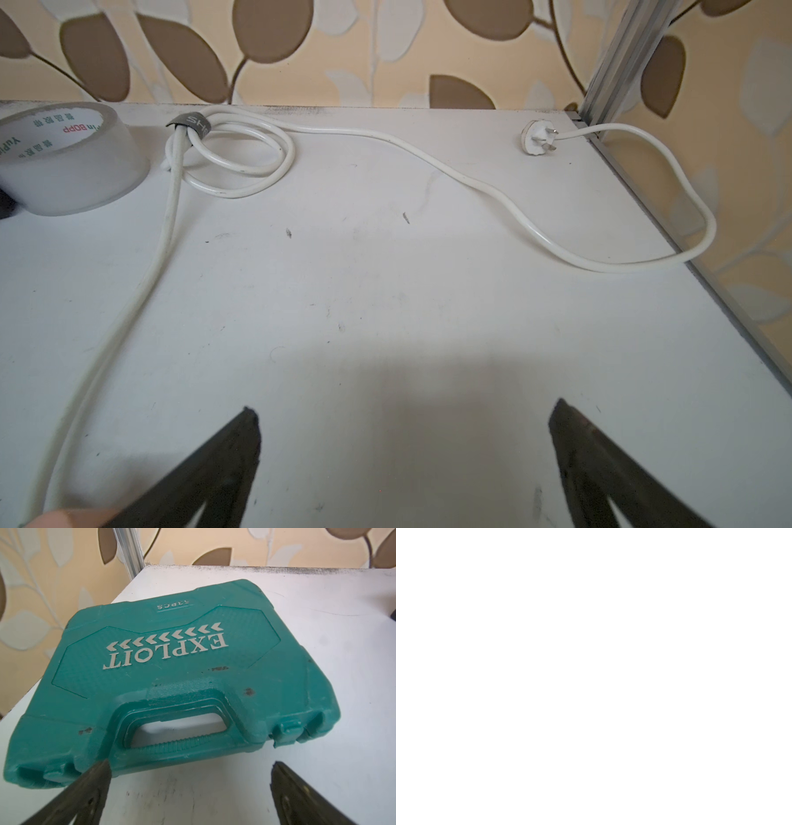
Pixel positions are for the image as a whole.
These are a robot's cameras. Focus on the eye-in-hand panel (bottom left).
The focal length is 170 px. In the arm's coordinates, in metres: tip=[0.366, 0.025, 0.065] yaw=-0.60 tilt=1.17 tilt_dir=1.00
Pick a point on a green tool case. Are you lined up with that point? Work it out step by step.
Green tool case: pixel (171, 672)
Where the gripper would land, going straight down: (194, 787)
Error right in the image ≈ -0.016 m
Error up in the image ≈ 0.073 m
Image right, in the arm's axes = (cos(yaw), sin(yaw)) = (cos(-0.60), sin(-0.60)) = (0.825, -0.565)
Image up, in the arm's axes = (-sin(yaw), cos(yaw)) = (0.565, 0.825)
Move = error right × image right + error up × image up = -0.016 × (0.825, -0.565) + 0.073 × (0.565, 0.825) = (0.028, 0.069) m
Goal = tip + move = (0.366, 0.025) + (0.028, 0.069) = (0.394, 0.094) m
Distance to move = √(0.028² + 0.069²) = 0.074 m
Lined up (within 0.02 m)? 0.074 ≥ 0.02, so no
